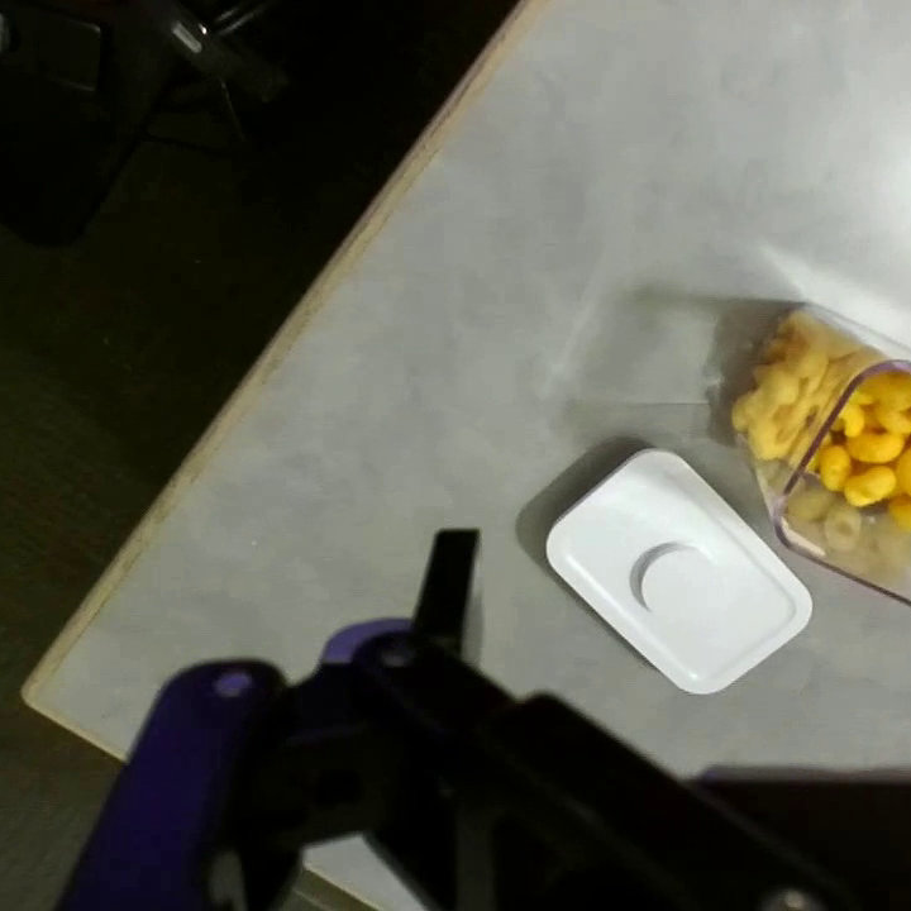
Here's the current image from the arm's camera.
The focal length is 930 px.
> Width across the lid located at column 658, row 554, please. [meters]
0.105 m
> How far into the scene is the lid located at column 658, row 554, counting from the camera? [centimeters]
56.1 cm
